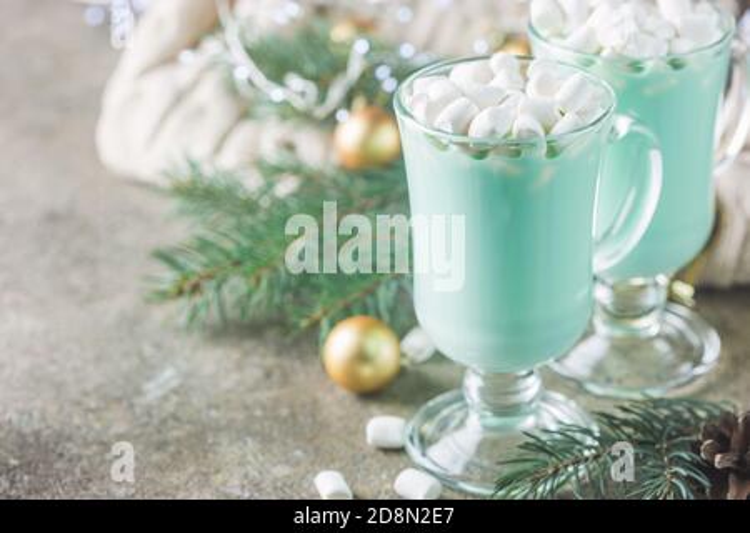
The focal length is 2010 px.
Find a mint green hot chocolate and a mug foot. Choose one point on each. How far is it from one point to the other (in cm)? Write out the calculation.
Mint green hot chocolate: at (507, 249), depth ~ 67.1 cm
Mug foot: at (644, 357), depth ~ 79.4 cm
Offset across the image ~ 7.5 cm
Depth offset = 79.4 - 67.1 = 12.3 cm
Total distance = sqrt(offset across the image**2 + depth offset**2) = sqrt(7.5**2 + 12.3**2) = 14.4 cm
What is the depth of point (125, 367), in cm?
79.1
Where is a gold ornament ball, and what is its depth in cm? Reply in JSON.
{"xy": [362, 355], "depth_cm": 76.2}
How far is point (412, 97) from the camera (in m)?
0.678
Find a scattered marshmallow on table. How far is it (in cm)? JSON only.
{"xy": [417, 485], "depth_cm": 70.7}
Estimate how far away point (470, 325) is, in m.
0.689
